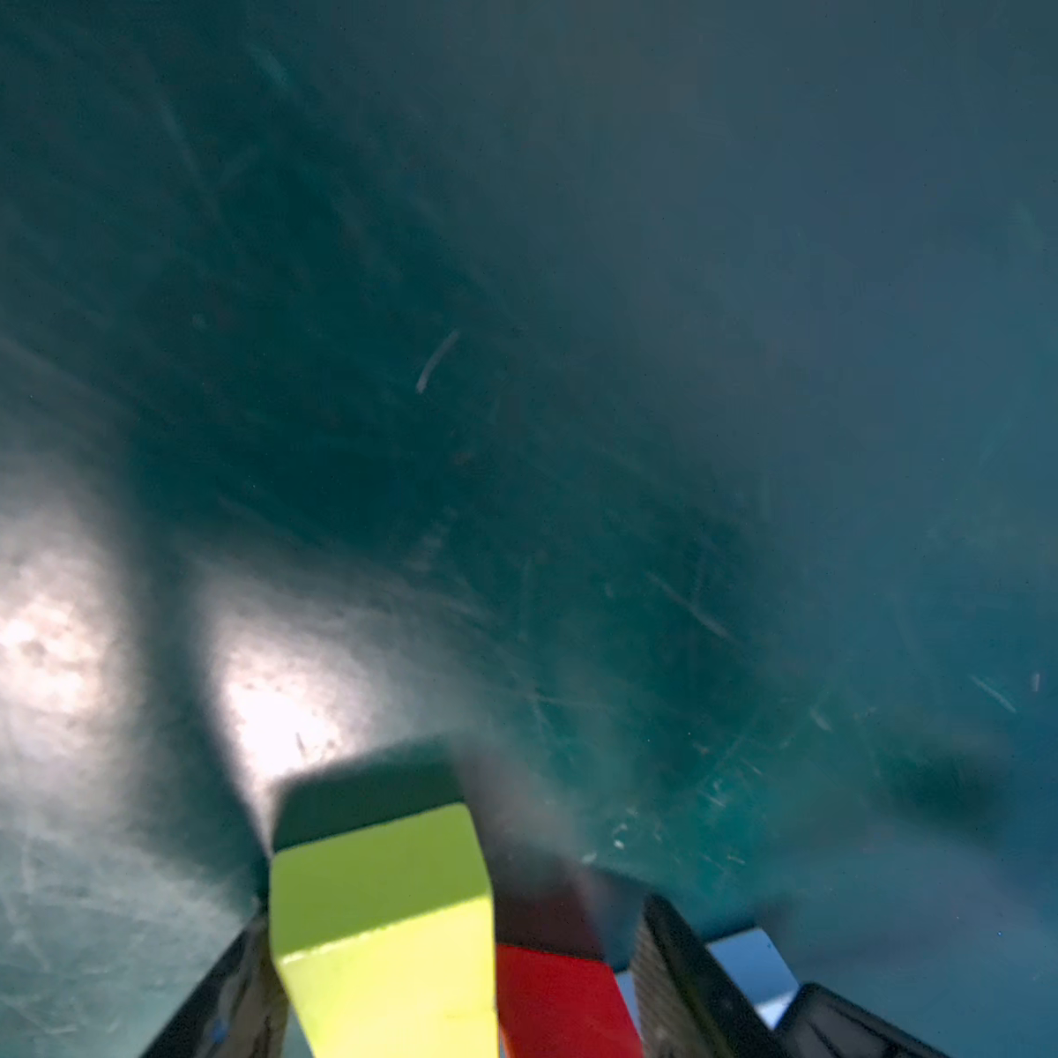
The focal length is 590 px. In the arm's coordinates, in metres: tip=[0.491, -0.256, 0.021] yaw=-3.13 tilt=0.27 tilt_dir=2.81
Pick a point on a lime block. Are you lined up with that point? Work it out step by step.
Lime block: at (384, 916)
Where the gripper would land: (466, 885)
Offset right in the image ~ -0.014 m
Offset up in the image ~ 0.013 m (as if seen from straight overhead; perspective puts the point's pixel below the landing spot)
Image right, in the arm's axes = (cos(yaw), sin(yaw)) = (cos(-3.13), sin(-3.13)) = (-1.000, -0.012)
Image up, in the arm's axes = (-sin(yaw), cos(yaw)) = (0.012, -1.000)
Move = offset right * image right + offset up * image up = -0.014 * (-1.000, -0.012) + 0.013 * (0.012, -1.000) = (0.014, -0.013) m
Goal = tip + move = (0.491, -0.256) + (0.014, -0.013) = (0.505, -0.269) m
Distance to move = sqrt(0.014**2 + (-0.013)**2) = 0.019 m
Lined up (within 0.02 m)? 0.019 < 0.02, so yes
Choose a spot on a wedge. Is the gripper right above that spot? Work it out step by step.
Wedge: at (556, 999)
Where the gripper would land: (466, 885)
Offset right in the image ~ 0.018 m
Offset up in the image ~ -0.038 m
Image right, in the arm's axes = (cos(yaw), sin(yaw)) = (cos(-3.13), sin(-3.13)) = (-1.000, -0.012)
Image up, in the arm's axes = (-sin(yaw), cos(yaw)) = (0.012, -1.000)
Move = offset right * image right + offset up * image up = 0.018 * (-1.000, -0.012) + (-0.038) * (0.012, -1.000) = (-0.018, 0.038) m
Goal = tip + move = (0.491, -0.256) + (-0.018, 0.038) = (0.473, -0.218) m
Distance to move = sqrt((-0.018)**2 + 0.038**2) = 0.042 m
Lined up (within 0.02 m)? 0.042 >= 0.02, so no
